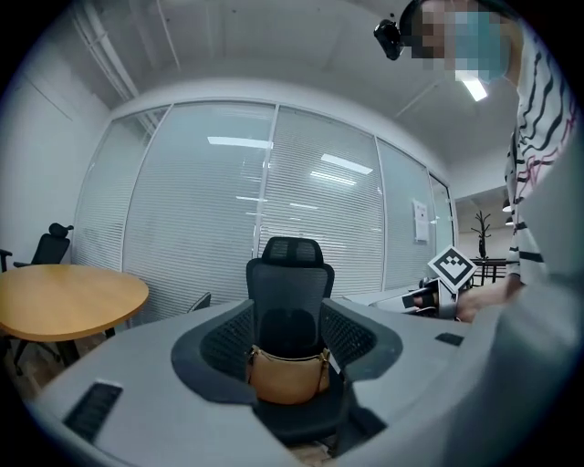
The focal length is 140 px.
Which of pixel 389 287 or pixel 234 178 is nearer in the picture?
pixel 234 178

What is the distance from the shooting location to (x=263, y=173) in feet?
3.057

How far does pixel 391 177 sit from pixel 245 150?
144.7cm

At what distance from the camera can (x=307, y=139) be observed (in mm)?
1046

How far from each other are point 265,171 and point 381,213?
42.10 inches

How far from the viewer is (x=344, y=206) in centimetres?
104.5

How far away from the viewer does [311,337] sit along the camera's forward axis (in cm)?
67.1

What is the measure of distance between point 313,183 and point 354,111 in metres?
1.205

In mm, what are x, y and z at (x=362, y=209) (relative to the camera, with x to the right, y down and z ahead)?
(598, -203, 1083)

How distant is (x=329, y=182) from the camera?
3.410ft

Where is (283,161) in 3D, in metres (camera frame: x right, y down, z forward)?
(-0.066, -0.543, 0.975)

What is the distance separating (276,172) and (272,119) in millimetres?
551

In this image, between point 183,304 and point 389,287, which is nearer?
point 183,304

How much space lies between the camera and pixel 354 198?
1.075m

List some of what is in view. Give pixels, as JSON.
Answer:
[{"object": "bag", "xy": [286, 373]}]

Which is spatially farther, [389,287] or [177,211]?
[389,287]

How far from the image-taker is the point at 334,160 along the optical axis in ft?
3.533

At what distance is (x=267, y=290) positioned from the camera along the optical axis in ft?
2.418
